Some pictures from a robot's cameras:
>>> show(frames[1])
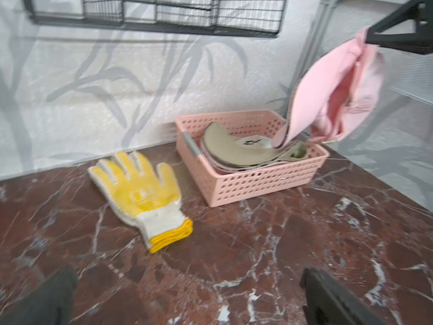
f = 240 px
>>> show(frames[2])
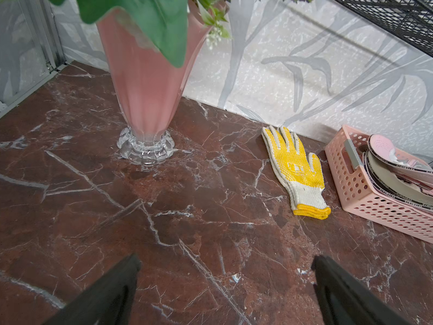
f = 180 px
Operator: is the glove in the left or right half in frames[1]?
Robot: left
